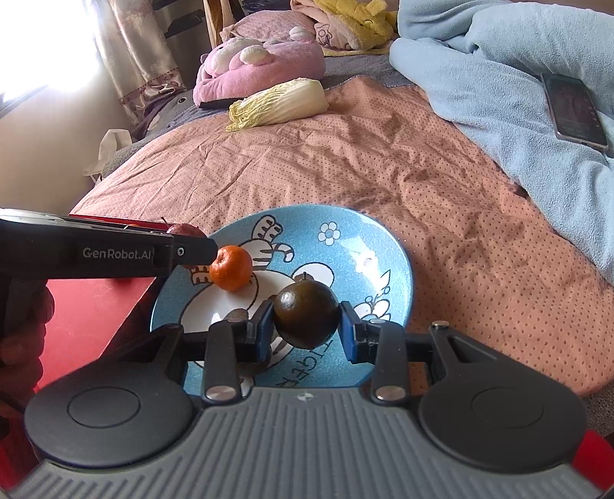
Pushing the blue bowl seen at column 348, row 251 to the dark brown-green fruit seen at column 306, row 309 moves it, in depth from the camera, closer
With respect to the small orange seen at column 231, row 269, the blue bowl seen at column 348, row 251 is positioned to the right in the frame.
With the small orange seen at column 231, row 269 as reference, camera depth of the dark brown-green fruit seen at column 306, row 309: closer.
